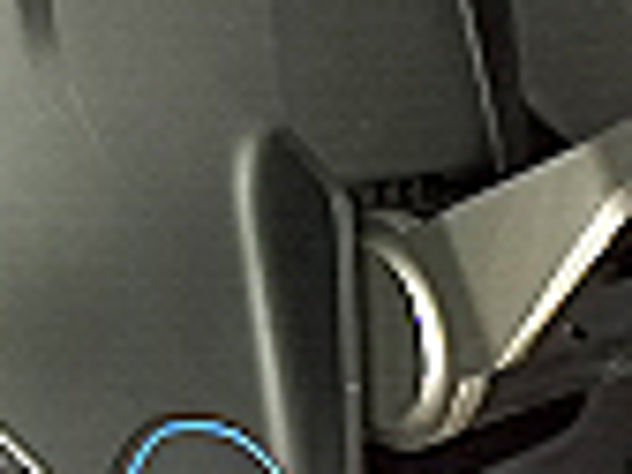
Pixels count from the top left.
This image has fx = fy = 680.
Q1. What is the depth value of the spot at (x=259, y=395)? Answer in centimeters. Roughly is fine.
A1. Roughly 37 cm.

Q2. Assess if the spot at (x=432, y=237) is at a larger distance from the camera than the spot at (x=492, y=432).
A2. No.

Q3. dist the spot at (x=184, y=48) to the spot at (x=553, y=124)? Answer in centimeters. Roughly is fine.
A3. Roughly 28 cm.

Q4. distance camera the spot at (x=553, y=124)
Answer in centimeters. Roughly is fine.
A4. Roughly 50 cm.

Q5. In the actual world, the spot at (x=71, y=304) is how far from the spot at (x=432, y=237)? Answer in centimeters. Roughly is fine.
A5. Roughly 18 cm.

